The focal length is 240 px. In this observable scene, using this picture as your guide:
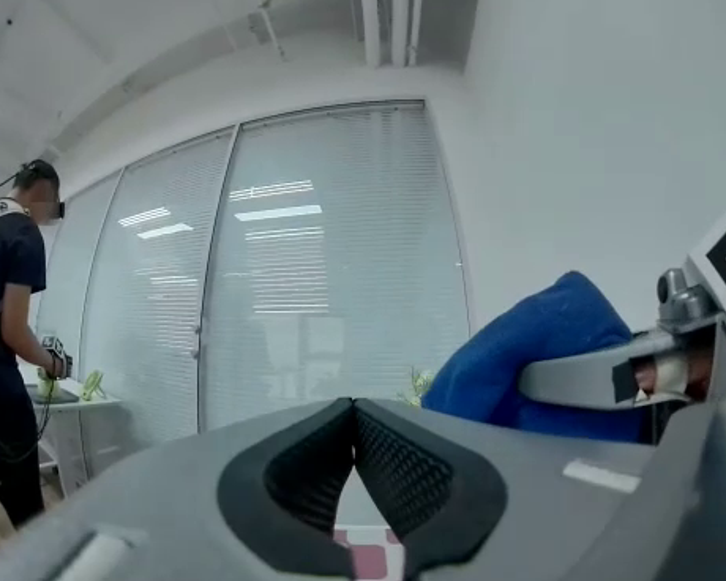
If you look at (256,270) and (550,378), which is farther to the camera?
(256,270)

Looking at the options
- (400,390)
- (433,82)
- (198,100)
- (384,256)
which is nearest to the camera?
(400,390)

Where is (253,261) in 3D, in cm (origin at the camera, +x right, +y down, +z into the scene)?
(-46.2, -12.3, 94.1)

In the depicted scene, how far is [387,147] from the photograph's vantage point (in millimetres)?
1033

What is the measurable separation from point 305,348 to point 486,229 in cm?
83.2

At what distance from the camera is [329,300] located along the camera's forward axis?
2.891 ft

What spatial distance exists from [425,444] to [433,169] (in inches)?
44.48

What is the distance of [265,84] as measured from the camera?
1.196 metres

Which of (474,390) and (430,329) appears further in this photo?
(430,329)

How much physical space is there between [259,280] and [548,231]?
109.0 cm

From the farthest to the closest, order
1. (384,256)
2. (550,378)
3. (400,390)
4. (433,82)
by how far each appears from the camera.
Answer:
(433,82)
(384,256)
(400,390)
(550,378)

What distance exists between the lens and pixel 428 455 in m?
0.063

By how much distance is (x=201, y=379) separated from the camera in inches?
32.84

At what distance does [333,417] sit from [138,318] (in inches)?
55.07

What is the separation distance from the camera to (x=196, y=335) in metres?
0.869

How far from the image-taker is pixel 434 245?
900mm

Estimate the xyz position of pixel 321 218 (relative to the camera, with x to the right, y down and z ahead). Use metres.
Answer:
(-0.174, -0.303, 0.964)

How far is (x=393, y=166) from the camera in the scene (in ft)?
3.285

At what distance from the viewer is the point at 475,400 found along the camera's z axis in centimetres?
14.2

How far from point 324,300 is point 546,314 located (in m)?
0.791

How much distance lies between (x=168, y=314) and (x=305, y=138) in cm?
111.2

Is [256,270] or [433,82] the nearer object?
[256,270]

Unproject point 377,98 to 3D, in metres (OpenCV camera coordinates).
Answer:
(0.092, -1.041, 1.083)
